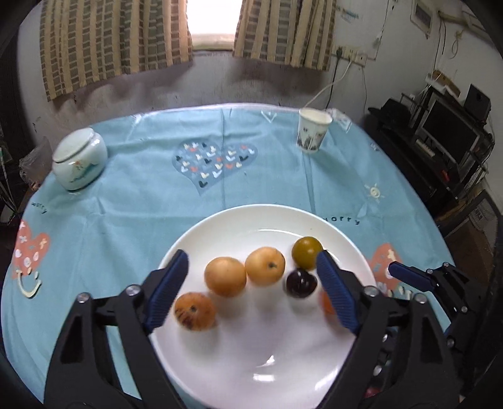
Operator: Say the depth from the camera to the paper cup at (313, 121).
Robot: Approximately 34 cm.
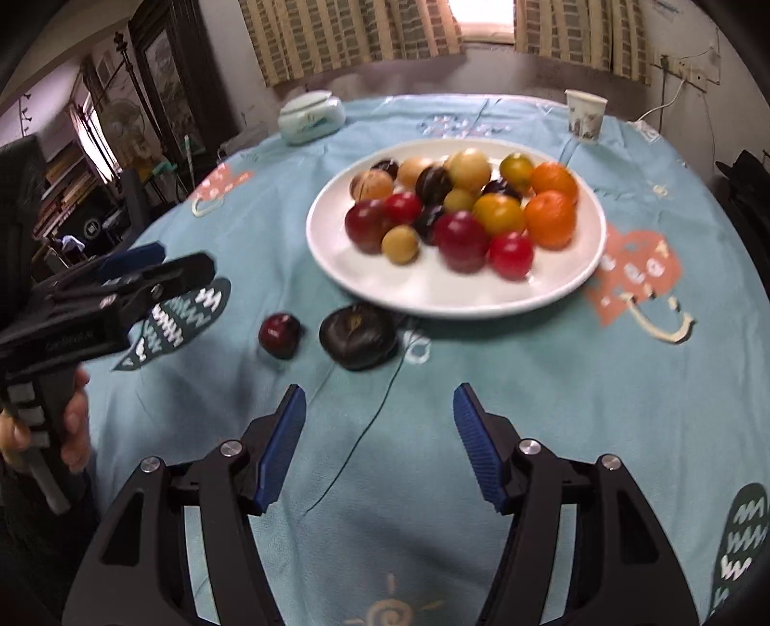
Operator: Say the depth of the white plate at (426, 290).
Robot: Approximately 20 cm.
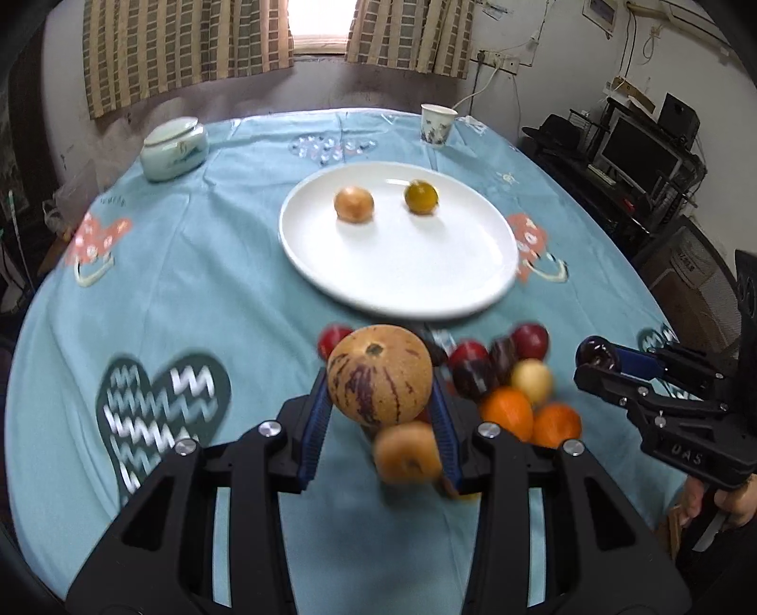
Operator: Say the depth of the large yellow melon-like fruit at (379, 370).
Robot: Approximately 10 cm.
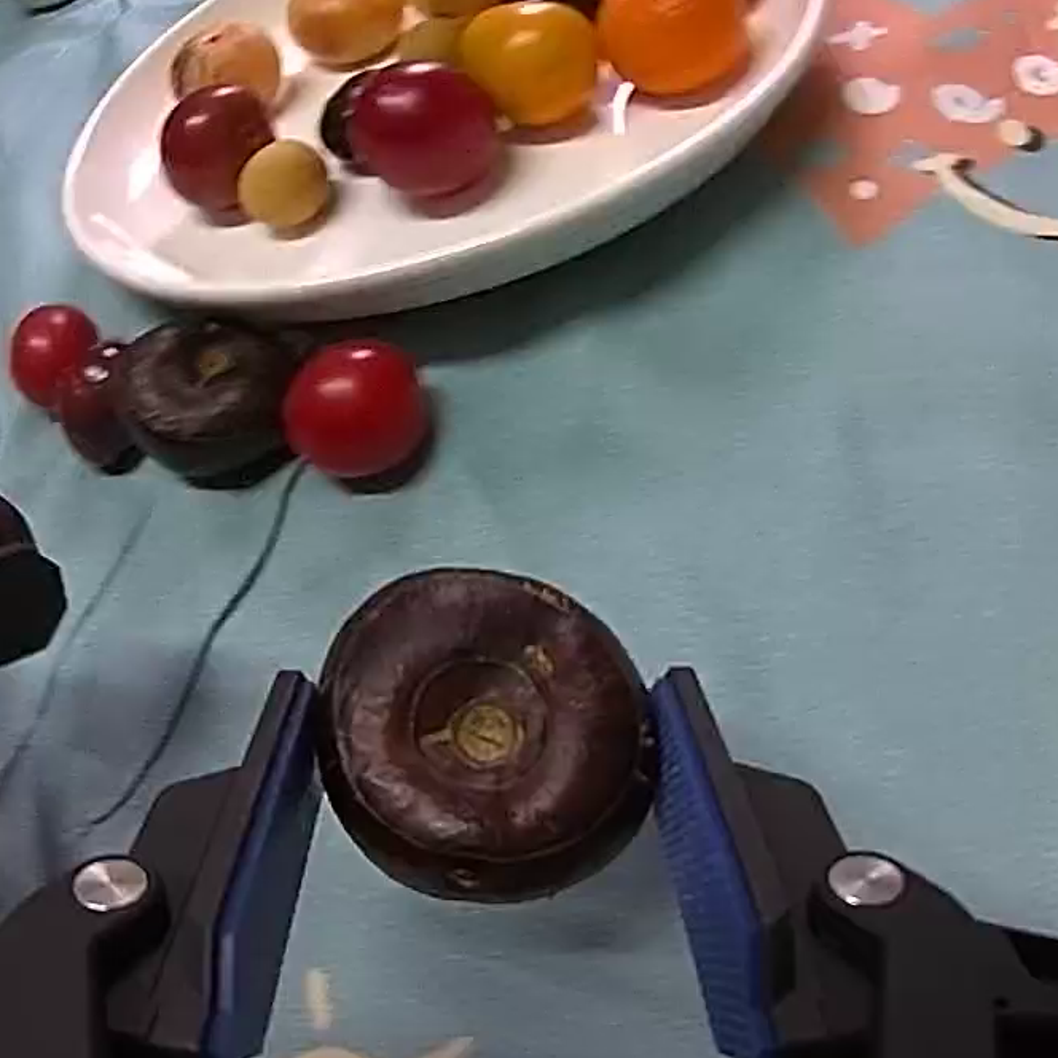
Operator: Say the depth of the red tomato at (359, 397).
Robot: Approximately 21 cm.
